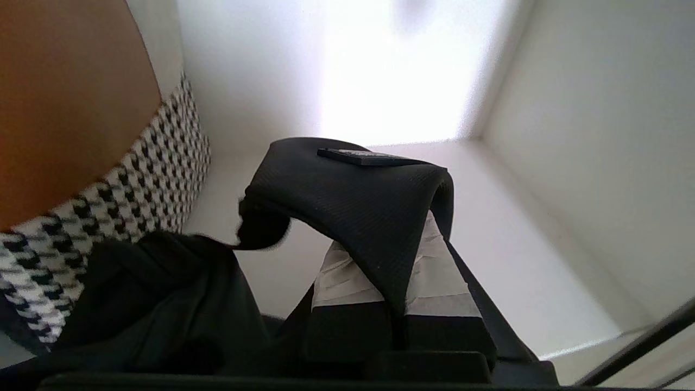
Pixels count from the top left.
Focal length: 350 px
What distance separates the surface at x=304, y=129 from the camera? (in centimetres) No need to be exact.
60 centimetres

